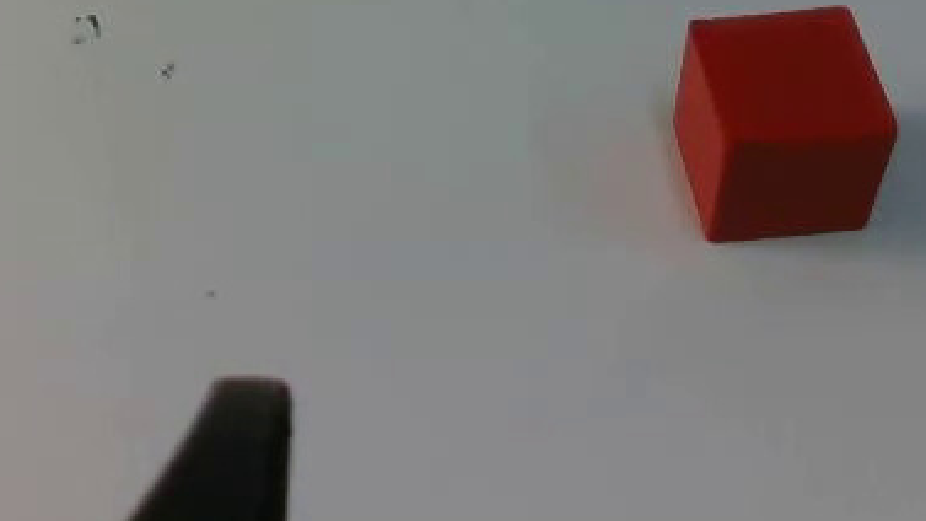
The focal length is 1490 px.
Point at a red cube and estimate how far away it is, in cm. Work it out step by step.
Position in the image: (782, 121)
Edge pixels: (776, 14), (795, 234)
Span in pixels = √((795 - 776)² + (234 - 14)²) = 221 px
Physical span ≈ 6.8 cm
Distance = focal length · physical span / span in pixels = 1490 · 6.8 / 221 = 45.8 cm
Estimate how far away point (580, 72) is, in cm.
51.6
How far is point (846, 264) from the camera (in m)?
0.459
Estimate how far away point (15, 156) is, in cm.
50.7
